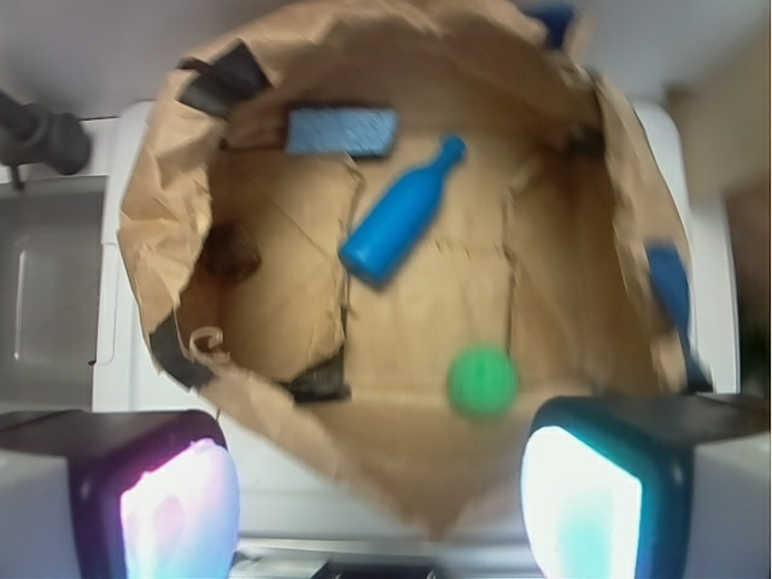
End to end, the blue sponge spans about 2.8in.
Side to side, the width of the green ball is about 1.5in.
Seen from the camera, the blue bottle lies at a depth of 9.6in.
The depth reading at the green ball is 8.7in.
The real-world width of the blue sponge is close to 1.1in.
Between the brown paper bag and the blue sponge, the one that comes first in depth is the brown paper bag.
